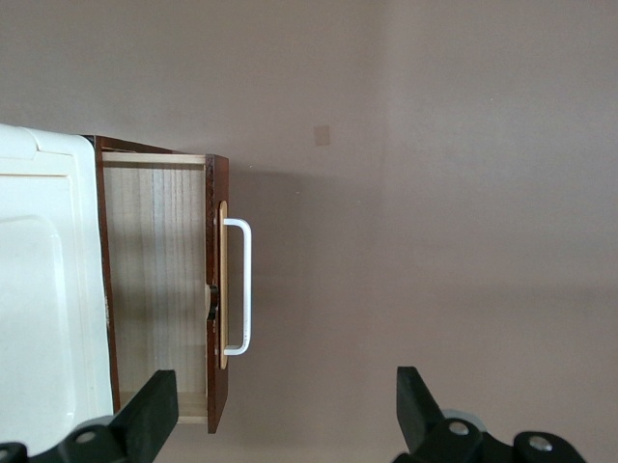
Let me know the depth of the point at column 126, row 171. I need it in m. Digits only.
0.436
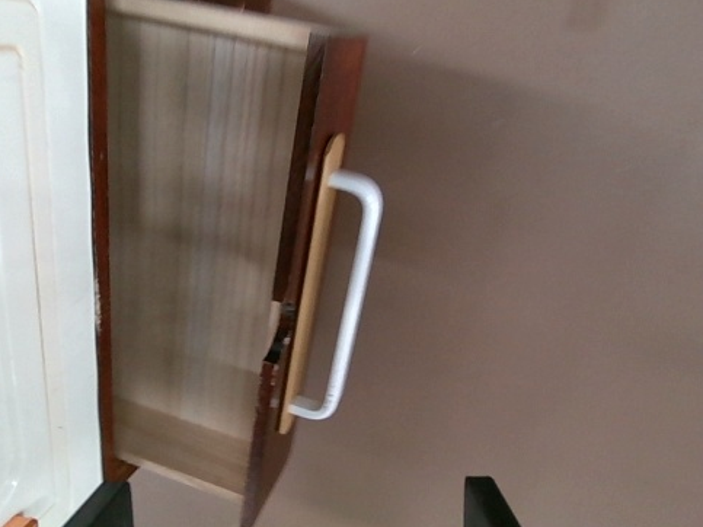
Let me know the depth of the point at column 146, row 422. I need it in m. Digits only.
0.447
